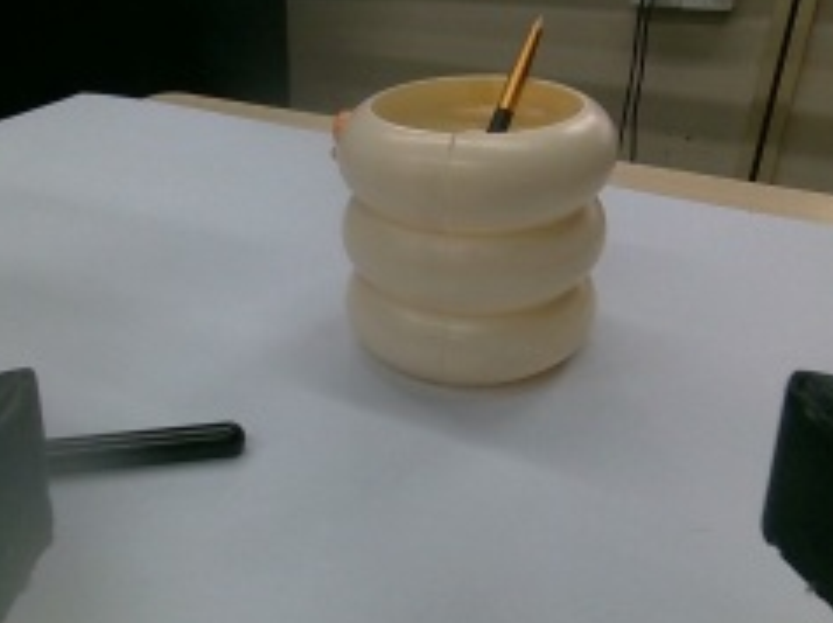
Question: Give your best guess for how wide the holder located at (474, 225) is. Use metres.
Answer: 0.095 m

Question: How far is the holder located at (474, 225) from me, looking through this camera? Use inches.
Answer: 10.0 in

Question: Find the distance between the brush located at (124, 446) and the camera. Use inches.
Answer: 10.5 in

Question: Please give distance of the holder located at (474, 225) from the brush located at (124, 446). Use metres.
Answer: 0.143 m

